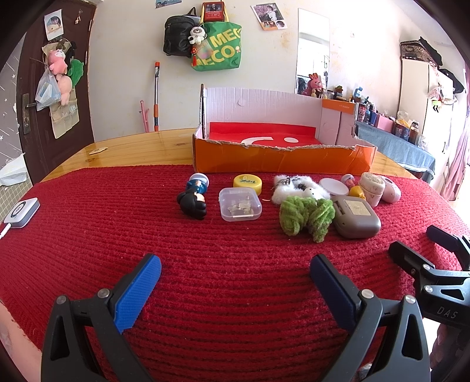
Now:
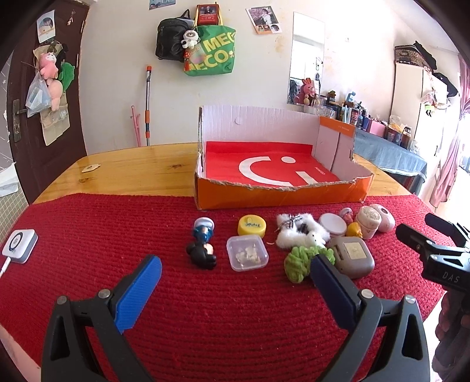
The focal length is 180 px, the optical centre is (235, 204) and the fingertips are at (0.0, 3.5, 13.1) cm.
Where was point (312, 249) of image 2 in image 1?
[308, 198]
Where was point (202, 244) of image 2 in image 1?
[193, 192]
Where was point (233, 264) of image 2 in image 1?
[224, 212]
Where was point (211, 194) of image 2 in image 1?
[208, 155]
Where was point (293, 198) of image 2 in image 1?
[291, 163]
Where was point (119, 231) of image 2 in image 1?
[117, 192]
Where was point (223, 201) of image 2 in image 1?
[220, 162]
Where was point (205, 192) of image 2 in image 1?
[202, 152]
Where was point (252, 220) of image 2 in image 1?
[248, 178]
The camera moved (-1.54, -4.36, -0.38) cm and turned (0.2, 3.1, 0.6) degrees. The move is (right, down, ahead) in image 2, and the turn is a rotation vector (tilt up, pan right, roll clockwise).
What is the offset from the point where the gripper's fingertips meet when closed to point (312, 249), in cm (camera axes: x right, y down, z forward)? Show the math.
Match in image 1: (308, 198)
Lens distortion: too large to triangulate
Depth by eye ~ 14.2 cm
Right of the camera ~ 6.6 cm
Down from the camera ~ 3.9 cm
From the fingertips = (right, down, depth) - fingertips = (6.6, 3.9, 14.2) - (0.0, 3.5, 13.1) = (6.6, 0.4, 1.1) cm
If I closed now, would that point be between the fingertips? no
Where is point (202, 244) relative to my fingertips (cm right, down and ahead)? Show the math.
Match in image 1: (193, 192)
Lens distortion: small
Without the rotation = (193, 192) rotated by (-0.2, -3.1, -0.6) degrees = (182, 193)
Shift in y = 193 - 244 = -51 px
Pixels from centre = 193 - 204 = -11 px
Depth = (focal length * move down - pixels from centre * move ahead) / shift = (180 * (-4.36) - (-11) * (-0.38)) / (-51) = (-784.8 - 4.18) / (-51) = -788.98 / (-51) = 15.5 cm
Right of the camera ~ -2.9 cm
Down from the camera ~ 3.6 cm
From the fingertips = (right, down, depth) - fingertips = (-2.9, 3.6, 15.5) - (0.0, 3.5, 13.1) = (-2.9, 0.1, 2.4) cm
If I closed now, would that point be between the fingertips? no
